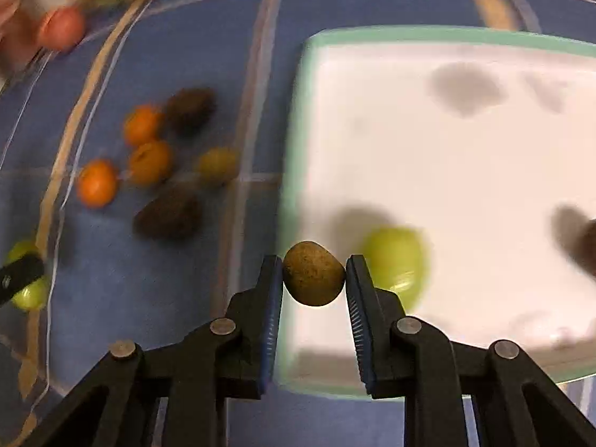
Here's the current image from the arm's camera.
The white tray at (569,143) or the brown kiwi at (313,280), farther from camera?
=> The white tray lies farther out.
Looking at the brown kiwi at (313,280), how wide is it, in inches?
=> Around 1.0 in across.
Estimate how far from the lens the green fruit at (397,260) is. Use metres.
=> Depth: 0.153 m.
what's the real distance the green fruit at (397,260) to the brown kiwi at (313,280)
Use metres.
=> I get 0.057 m.
